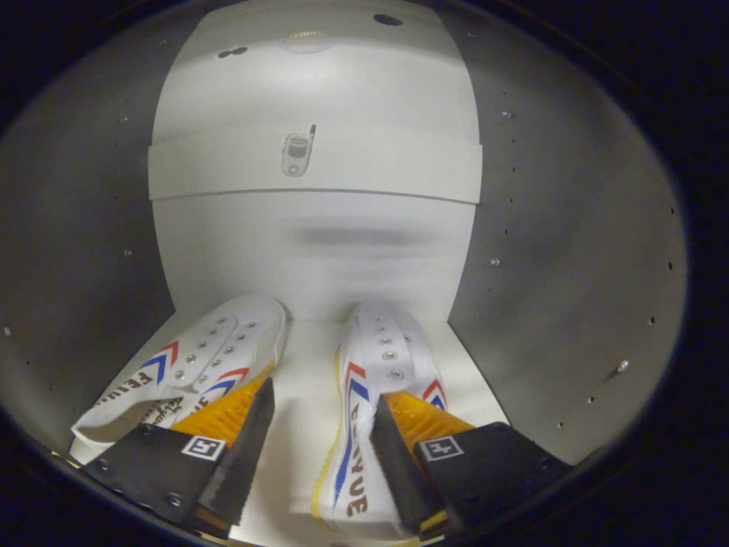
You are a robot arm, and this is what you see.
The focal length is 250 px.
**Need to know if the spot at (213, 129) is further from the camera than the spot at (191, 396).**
yes

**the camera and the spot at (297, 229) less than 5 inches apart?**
no

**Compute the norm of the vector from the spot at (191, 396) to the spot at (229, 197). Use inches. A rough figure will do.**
~8 inches

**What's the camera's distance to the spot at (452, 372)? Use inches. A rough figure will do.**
~8 inches

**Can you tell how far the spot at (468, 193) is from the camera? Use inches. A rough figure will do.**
~9 inches

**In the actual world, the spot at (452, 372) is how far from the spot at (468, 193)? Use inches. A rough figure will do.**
~8 inches

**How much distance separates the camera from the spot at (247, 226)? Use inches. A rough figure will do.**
~9 inches

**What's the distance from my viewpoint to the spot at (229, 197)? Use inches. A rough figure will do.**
~8 inches

